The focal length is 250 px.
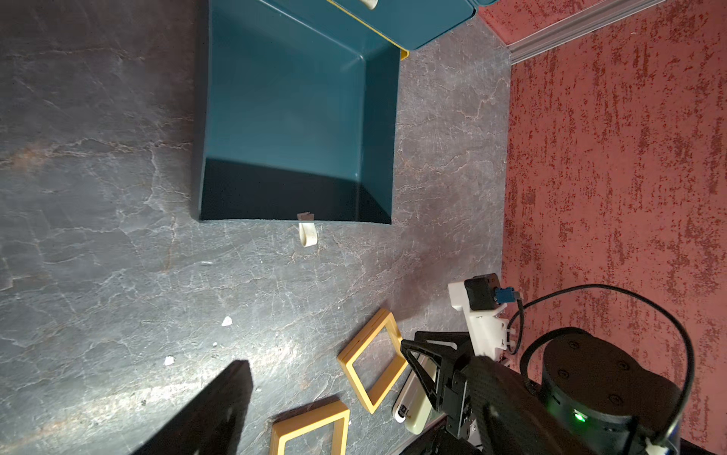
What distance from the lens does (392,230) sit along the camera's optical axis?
37.4 cm

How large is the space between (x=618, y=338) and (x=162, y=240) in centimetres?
76.3

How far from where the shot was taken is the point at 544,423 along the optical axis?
63 mm

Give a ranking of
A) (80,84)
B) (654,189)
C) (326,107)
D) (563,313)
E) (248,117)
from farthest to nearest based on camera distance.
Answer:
(563,313) > (654,189) > (326,107) > (248,117) > (80,84)

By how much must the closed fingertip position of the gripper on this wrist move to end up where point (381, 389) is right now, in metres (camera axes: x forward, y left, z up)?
(0.256, -0.028, -0.162)

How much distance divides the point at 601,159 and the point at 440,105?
0.380m

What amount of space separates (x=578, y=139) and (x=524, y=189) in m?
0.138

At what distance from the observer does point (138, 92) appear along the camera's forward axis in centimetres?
19.3

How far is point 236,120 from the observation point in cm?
23.4

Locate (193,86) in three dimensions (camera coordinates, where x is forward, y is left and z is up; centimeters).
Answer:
(21.6, 14.2, 11.0)

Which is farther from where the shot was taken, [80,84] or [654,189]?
[654,189]

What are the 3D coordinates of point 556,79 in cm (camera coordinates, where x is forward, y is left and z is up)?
(58.6, -45.3, 31.5)

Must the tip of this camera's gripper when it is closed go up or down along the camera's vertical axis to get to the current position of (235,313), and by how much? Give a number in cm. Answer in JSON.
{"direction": "down", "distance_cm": 2.7}

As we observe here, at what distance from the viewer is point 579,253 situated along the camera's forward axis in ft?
1.818

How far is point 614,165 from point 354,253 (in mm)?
570

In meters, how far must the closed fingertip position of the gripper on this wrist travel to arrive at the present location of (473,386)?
0.042

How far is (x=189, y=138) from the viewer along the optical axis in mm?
215

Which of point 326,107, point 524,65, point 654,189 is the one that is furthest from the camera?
point 524,65

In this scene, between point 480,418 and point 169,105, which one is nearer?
point 480,418

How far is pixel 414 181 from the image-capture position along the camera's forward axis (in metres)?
0.401

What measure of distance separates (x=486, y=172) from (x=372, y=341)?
0.410 meters

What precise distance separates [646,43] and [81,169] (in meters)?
0.843

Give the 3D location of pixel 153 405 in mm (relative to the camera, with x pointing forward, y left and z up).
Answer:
(205, 167, -136)

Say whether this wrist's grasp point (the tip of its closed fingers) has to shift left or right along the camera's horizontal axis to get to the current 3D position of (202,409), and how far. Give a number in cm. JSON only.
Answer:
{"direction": "left", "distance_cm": 4.3}

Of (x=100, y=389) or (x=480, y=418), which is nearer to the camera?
(x=480, y=418)

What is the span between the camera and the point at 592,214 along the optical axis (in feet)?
1.764

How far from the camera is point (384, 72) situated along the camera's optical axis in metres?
0.295
